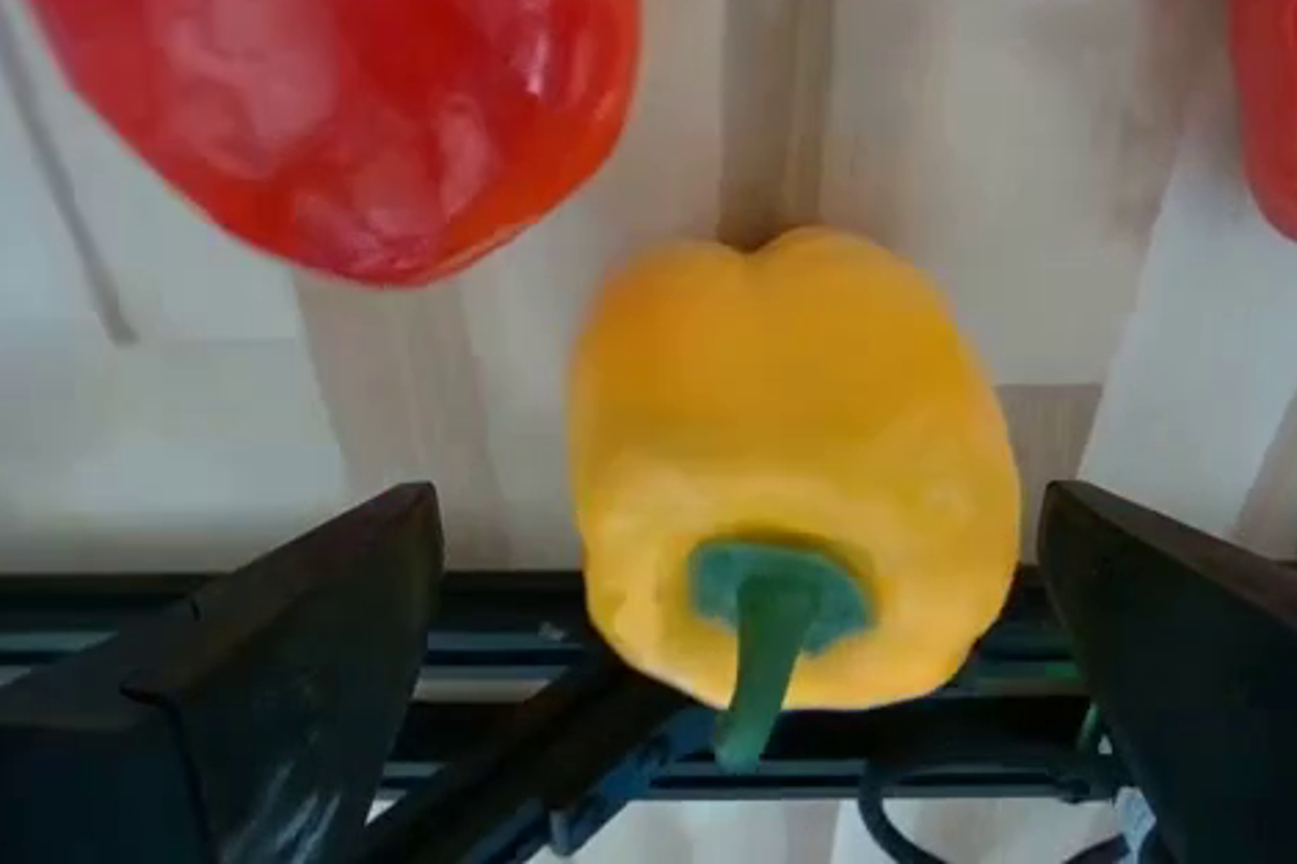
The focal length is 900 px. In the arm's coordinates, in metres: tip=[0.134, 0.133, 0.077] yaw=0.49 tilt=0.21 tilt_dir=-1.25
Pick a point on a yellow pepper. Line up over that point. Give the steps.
Yellow pepper: pixel (793, 445)
Where the gripper would land: (746, 478)
Gap right in the image ≈ 0.006 m
Gap up in the image ≈ 0.005 m
Image right, in the arm's axes = (cos(yaw), sin(yaw)) = (cos(0.49), sin(0.49)) = (0.882, 0.471)
Image up, in the arm's axes = (-sin(yaw), cos(yaw)) = (-0.471, 0.882)
Move = gap right · image right + gap up · image up = 0.006 · (0.882, 0.471) + 0.005 · (-0.471, 0.882) = (0.003, 0.007) m
New position = tip + move = (0.134, 0.133) + (0.003, 0.007) = (0.137, 0.140) m
Length of the move = √(0.003² + 0.007²) = 0.008 m
Lined up to begin with (within 0.02 m)? 0.008 < 0.02, so yes
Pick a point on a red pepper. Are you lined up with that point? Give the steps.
Red pepper: pixel (346, 34)
Where the gripper would land: (746, 478)
Gap right in the image ≈ -0.048 m
Gap up in the image ≈ 0.053 m
Image right, in the arm's axes = (cos(yaw), sin(yaw)) = (cos(0.49), sin(0.49)) = (0.882, 0.471)
Image up, in the arm's axes = (-sin(yaw), cos(yaw)) = (-0.471, 0.882)
Move = gap right · image right + gap up · image up = -0.048 · (0.882, 0.471) + 0.053 · (-0.471, 0.882) = (-0.067, 0.024) m
New position = tip + move = (0.134, 0.133) + (-0.067, 0.024) = (0.067, 0.157) m
Length of the move = √((-0.067)² + 0.024²) = 0.071 m
Lined up (within 0.02 m)? 0.071 ≥ 0.02, so no
